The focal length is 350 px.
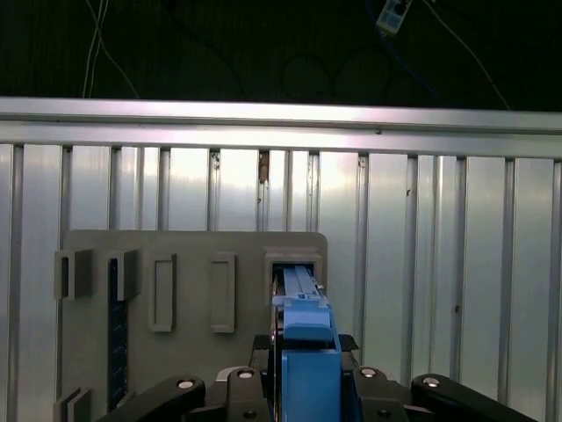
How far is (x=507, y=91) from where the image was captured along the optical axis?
1120 mm

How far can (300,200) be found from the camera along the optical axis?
28.1cm

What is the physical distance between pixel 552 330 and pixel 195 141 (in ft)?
1.08

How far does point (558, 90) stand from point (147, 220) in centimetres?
138.5

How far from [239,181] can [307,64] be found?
95.7 centimetres

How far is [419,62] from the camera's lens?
1113mm

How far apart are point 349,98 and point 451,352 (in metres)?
0.97

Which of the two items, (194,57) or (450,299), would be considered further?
(194,57)

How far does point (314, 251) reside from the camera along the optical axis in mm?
268

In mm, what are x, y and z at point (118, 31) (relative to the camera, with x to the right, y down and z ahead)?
(-521, -598, 1123)

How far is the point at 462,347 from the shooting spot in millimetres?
281

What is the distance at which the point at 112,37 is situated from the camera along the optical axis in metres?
1.12

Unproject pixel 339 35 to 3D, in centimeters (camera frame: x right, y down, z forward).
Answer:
(19.4, -57.5, 111.1)

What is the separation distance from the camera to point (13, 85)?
1128 mm

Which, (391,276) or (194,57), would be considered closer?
(391,276)

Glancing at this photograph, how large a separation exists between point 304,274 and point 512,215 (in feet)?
0.64

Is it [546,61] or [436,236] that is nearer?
[436,236]

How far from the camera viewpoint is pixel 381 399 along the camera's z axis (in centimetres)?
9.8

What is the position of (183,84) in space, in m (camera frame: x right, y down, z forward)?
(-0.309, -0.420, 1.121)

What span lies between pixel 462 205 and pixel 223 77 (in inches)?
39.25

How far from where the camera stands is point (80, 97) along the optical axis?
112.6cm
